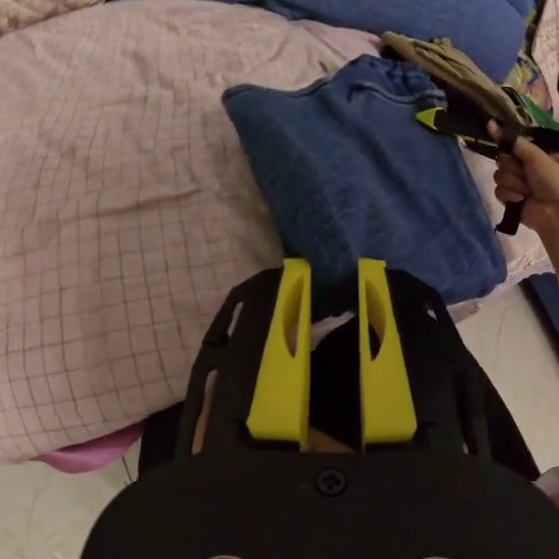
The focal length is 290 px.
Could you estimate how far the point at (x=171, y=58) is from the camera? Roughly 34.8 cm.
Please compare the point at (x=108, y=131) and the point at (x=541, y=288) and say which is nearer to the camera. The point at (x=108, y=131).
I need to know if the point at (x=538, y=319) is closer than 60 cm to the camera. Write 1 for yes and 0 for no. 0
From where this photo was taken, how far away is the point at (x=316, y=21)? Roughly 53.5 cm.
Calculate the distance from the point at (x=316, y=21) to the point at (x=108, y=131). Roughly 60.0 cm.
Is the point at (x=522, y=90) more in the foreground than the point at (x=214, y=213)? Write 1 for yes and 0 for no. 0
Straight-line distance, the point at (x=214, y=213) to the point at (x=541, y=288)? Roughly 167.4 cm.
